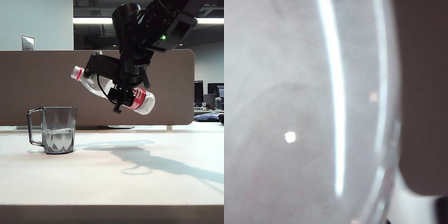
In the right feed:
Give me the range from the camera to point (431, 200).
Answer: It's roughly 72.9 cm from the lens.
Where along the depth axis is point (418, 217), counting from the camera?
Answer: I'd estimate 65.4 cm.
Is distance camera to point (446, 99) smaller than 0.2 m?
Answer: no
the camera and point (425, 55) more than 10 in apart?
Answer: yes
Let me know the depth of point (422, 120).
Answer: Around 41.8 cm.
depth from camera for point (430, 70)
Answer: 37.6 cm, roughly.
